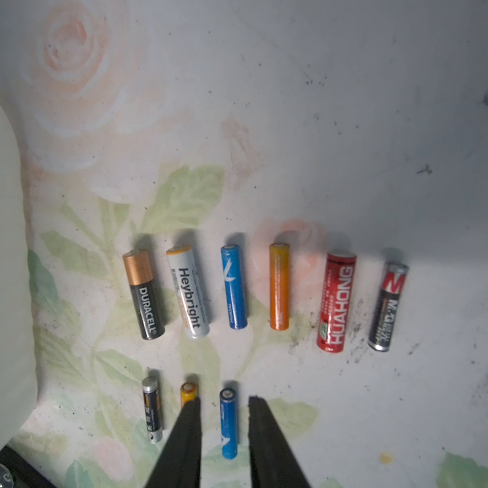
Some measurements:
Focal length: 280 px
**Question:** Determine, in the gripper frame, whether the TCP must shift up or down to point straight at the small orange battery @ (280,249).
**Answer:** up

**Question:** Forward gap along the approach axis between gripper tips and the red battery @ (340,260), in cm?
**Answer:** ~5.3 cm

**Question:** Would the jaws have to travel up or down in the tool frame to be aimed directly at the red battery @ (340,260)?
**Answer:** up

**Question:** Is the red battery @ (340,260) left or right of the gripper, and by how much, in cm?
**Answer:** right 5.8 cm

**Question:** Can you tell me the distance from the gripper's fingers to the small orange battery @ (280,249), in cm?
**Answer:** ~7.4 cm

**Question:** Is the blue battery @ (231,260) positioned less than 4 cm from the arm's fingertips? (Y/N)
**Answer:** N

